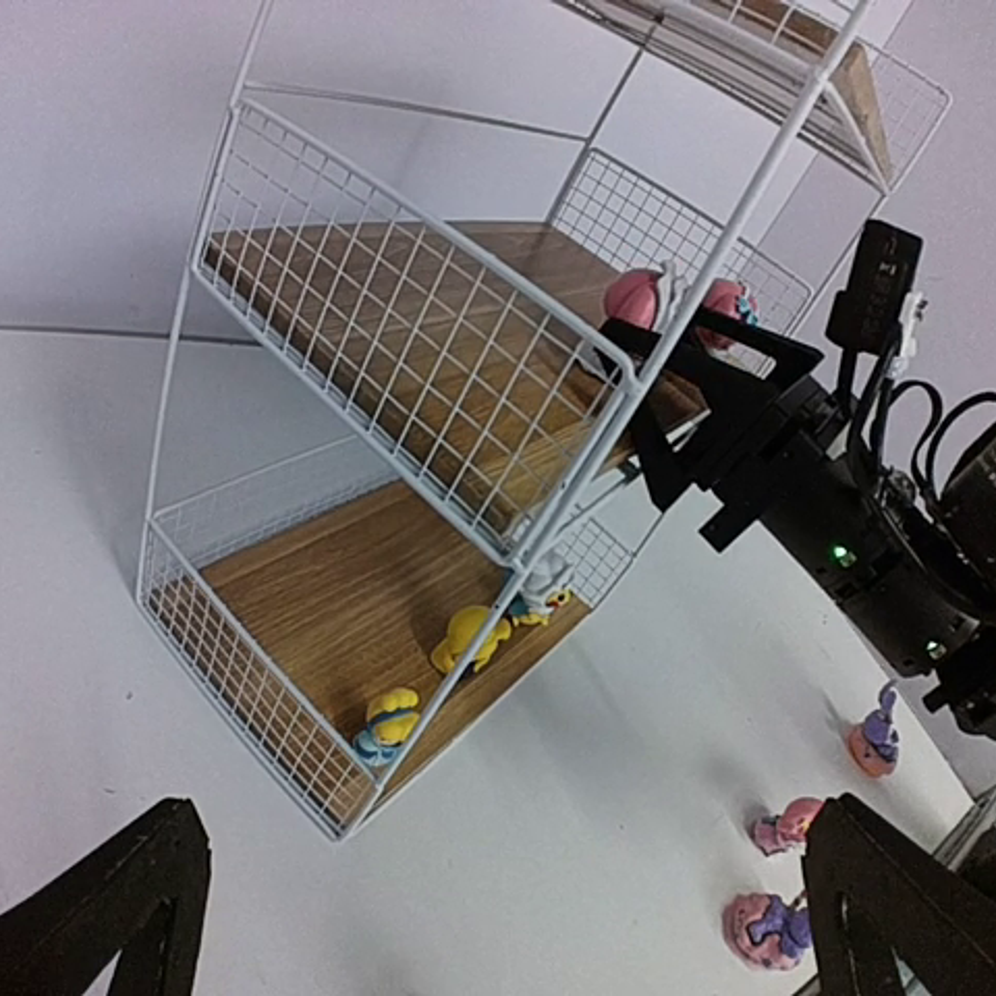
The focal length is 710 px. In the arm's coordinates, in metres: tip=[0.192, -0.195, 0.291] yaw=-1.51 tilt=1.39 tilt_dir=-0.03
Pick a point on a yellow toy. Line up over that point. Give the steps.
Yellow toy: at (374, 737)
Where the gripper would land: below the picture
Error right in the picture ≈ 0.044 m
Error up in the picture ≈ 0.180 m
Picture right, in the arm's axes = (cos(yaw), sin(yaw)) = (cos(-1.51), sin(-1.51)) = (0.061, -0.998)
Picture up, in the arm's axes = (-sin(yaw), cos(yaw)) = (0.998, 0.061)
Move = error right * picture right + error up * picture up = 0.044 * (0.061, -0.998) + 0.180 * (0.998, 0.061) = (0.182, -0.033) m
Target = tip + move = (0.192, -0.195) + (0.182, -0.033) = (0.374, -0.228) m
Distance to move = sqrt(0.182^2 + (-0.033)^2) = 0.185 m
Already lined up (within 0.02 m)? 0.185 >= 0.02, so no
